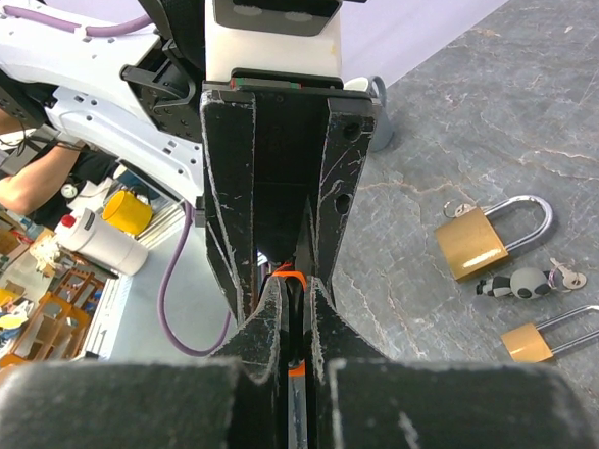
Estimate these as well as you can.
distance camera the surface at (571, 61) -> Maybe 44 cm.
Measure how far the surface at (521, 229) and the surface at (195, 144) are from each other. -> Somewhere around 34 cm.
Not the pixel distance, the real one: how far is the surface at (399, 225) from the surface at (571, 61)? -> approx 26 cm
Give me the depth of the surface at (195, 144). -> The depth is 45 cm.
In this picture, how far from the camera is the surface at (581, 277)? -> It's roughly 30 cm from the lens.
